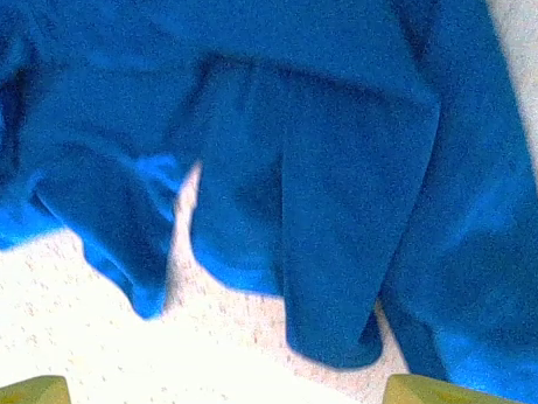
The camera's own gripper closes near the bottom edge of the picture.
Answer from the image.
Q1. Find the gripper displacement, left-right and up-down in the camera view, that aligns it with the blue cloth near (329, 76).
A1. right 0.049 m / up 0.042 m

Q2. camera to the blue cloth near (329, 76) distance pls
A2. 0.210 m

